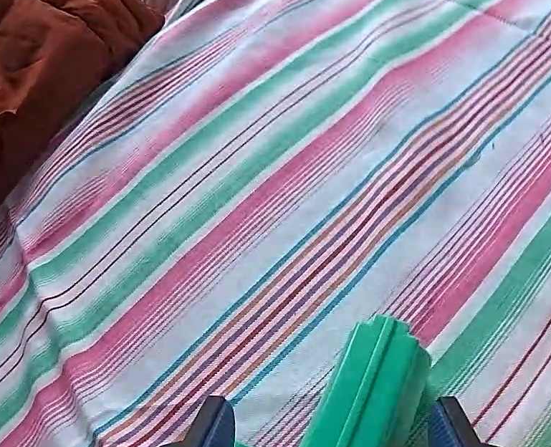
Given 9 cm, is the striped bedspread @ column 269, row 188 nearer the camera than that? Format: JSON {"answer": false}
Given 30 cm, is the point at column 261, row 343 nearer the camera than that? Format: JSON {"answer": true}
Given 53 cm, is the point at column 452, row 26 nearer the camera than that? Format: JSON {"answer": true}
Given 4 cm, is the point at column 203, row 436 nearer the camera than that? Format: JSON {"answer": false}
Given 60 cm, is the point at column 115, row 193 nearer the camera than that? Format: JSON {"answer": true}
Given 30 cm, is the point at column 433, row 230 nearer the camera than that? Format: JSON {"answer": true}
